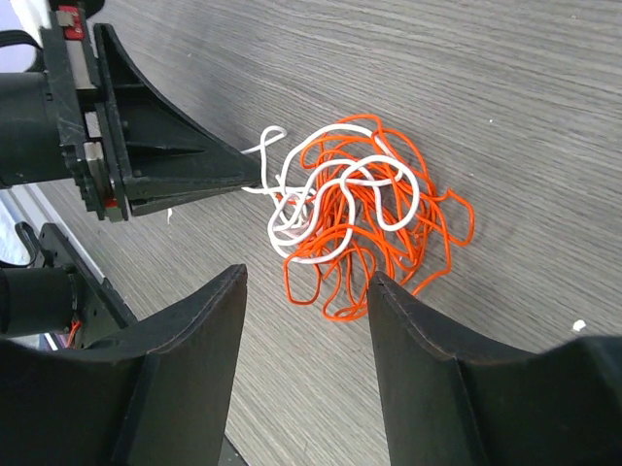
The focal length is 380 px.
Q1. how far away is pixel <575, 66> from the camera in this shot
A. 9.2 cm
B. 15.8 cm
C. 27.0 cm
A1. B

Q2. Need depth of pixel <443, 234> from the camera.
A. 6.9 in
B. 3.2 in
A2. A

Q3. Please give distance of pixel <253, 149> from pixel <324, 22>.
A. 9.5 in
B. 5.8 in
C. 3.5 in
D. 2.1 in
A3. C

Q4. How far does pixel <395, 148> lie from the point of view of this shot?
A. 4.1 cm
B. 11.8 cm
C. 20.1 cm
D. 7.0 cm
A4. C

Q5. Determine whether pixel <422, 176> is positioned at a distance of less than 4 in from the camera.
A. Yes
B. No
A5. B

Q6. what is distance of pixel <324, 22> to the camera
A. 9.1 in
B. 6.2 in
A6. A

